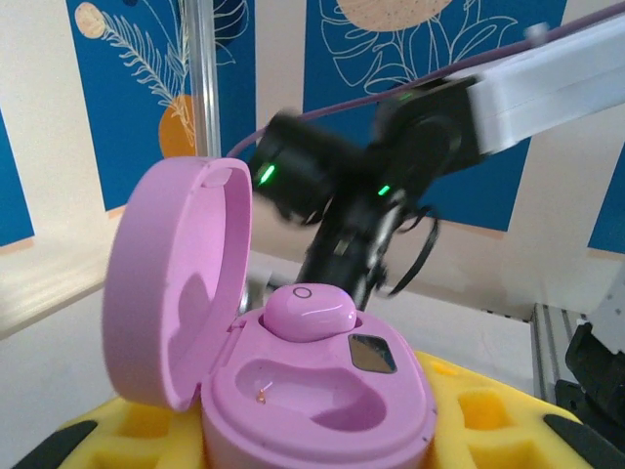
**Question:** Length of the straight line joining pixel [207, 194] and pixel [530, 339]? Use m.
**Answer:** 0.668 metres

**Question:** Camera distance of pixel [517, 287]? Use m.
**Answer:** 0.711 metres

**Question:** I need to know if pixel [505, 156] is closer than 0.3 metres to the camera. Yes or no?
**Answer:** No

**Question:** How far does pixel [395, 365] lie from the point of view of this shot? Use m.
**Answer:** 0.073 metres

